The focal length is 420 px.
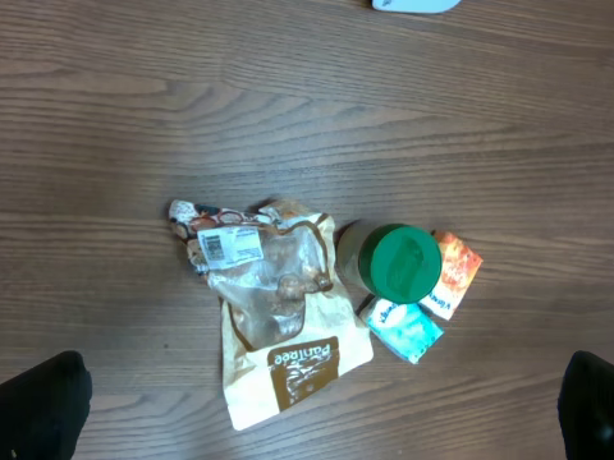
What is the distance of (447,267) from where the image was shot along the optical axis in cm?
41.5

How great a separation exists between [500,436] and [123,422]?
42.0 cm

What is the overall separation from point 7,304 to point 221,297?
7.07 inches

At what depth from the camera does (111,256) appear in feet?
1.19

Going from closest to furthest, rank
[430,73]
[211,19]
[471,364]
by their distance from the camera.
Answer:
1. [211,19]
2. [430,73]
3. [471,364]

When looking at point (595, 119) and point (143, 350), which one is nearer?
point (143, 350)

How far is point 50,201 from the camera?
0.35 meters

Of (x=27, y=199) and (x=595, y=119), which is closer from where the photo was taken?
(x=27, y=199)

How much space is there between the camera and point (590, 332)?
1.676 ft

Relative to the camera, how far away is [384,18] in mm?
407

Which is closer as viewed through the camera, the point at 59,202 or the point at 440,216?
the point at 59,202

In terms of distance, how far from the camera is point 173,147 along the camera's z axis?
0.37 m

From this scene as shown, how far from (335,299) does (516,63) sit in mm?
322

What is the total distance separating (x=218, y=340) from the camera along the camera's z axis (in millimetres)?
393

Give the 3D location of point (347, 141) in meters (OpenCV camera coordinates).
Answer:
(0.039, -0.087, 0.409)

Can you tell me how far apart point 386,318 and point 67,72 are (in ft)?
1.18

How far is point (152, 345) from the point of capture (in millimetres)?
378

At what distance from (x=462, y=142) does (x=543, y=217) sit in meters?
0.14

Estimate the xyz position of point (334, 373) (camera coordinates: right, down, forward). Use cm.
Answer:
(2.7, 14.1, 40.6)

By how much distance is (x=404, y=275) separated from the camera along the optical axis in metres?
0.34

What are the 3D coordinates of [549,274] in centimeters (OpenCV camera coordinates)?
(28.3, 5.2, 48.6)

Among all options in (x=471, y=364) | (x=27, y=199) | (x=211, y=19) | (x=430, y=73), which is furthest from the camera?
(x=471, y=364)

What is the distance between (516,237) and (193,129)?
0.36 metres
